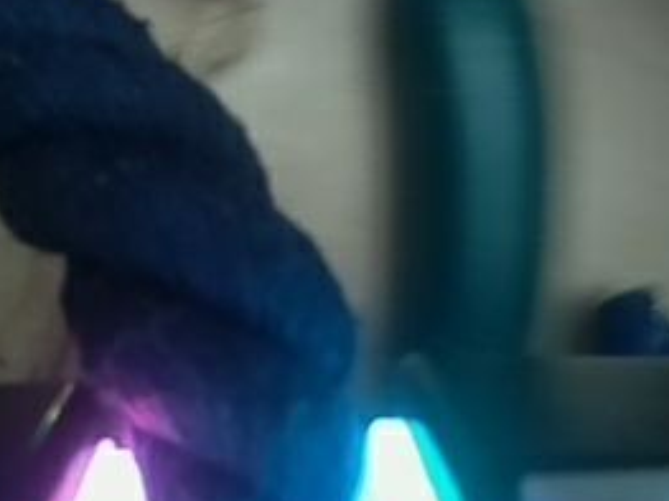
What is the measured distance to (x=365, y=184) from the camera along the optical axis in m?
0.127

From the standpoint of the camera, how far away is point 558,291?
0.444 ft

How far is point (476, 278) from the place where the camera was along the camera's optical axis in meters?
0.129

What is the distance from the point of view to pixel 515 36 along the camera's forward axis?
12.6cm

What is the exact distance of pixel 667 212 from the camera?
0.447 ft

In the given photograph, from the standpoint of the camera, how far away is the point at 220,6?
11.8cm

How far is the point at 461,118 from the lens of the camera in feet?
0.412

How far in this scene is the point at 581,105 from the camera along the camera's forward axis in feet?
0.429

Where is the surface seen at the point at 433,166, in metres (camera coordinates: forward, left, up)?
(0.127, -0.015, 0.012)

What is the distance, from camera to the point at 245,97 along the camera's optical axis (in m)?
0.122

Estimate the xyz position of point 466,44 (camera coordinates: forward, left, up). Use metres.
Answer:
(0.124, -0.020, 0.030)

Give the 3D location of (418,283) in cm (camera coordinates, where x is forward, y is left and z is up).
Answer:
(12.9, -1.3, -0.5)
